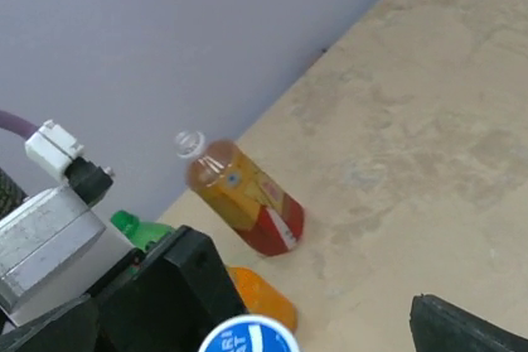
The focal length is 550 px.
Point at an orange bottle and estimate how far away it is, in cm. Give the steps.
Pixel: (238, 191)
Endpoints: (217, 211), (258, 167)
Size in the image = √((258 − 217)² + (211 − 167)²) = 60 px
Physical size ≈ 6.3 cm
Distance = focal length × physical size ÷ size in the image = 550 × 6.3 ÷ 60 = 57.8 cm
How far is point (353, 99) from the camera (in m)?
0.720
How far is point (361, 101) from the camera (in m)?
0.708
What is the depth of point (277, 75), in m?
0.831
